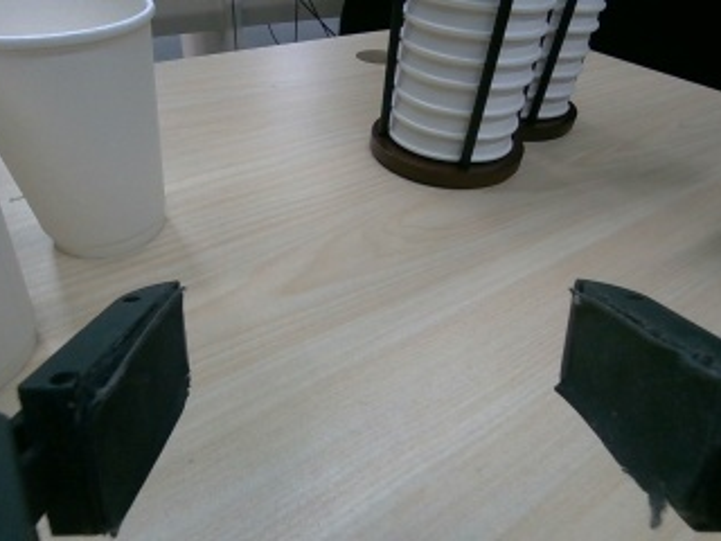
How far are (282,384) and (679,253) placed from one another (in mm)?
238

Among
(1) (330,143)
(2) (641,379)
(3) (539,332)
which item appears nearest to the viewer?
(2) (641,379)

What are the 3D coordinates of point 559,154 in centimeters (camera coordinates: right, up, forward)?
(14.8, 8.6, 37.1)

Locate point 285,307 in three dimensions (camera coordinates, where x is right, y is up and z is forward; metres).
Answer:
(-0.035, -0.017, 0.225)

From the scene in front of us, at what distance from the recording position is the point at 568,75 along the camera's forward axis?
36.5 centimetres

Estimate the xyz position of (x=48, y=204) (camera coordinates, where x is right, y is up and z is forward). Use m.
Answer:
(-0.143, 0.030, 0.217)

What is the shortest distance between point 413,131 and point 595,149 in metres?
0.163

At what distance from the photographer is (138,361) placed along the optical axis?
74 millimetres

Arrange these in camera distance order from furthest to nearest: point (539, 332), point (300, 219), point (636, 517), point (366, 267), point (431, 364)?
point (300, 219)
point (366, 267)
point (539, 332)
point (431, 364)
point (636, 517)

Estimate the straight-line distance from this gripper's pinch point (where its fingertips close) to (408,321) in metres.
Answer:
0.114

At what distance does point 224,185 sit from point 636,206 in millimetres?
264

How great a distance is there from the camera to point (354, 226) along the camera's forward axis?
0.278 metres

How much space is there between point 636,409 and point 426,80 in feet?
0.814

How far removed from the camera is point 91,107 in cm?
18.9

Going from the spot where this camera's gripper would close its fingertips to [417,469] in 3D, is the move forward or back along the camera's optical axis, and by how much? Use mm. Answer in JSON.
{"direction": "forward", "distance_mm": 57}

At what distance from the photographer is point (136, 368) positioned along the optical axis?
73 millimetres

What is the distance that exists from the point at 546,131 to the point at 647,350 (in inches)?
13.43

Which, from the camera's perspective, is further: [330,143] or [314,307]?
[330,143]

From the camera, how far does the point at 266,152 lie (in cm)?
33.7

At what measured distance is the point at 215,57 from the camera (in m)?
0.481

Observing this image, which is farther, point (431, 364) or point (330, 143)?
point (330, 143)

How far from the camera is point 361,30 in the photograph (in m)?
1.561

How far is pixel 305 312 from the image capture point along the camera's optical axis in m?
0.224

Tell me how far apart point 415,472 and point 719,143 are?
0.404 meters

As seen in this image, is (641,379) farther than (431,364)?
No

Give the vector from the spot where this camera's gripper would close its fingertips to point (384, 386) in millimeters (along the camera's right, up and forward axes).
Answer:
(5, -39, 82)

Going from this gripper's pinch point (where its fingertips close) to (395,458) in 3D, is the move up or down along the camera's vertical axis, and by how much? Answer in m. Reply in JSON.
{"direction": "down", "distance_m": 0.059}
